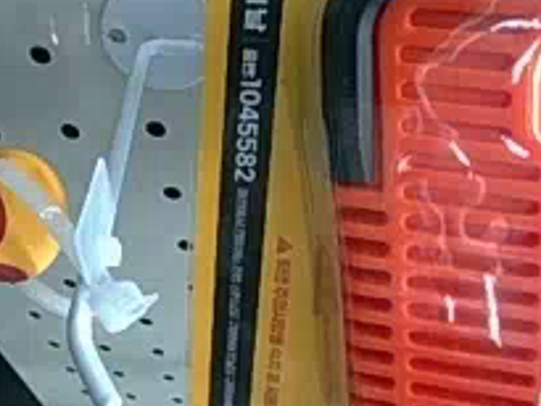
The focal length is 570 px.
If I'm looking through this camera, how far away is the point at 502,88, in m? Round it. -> 0.08 m
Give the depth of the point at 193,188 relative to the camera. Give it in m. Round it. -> 0.20 m
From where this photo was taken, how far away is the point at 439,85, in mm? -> 82 mm
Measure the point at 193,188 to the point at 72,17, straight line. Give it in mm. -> 71 mm
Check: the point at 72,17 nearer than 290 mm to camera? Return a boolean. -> True
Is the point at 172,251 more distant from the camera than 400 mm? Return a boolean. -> False
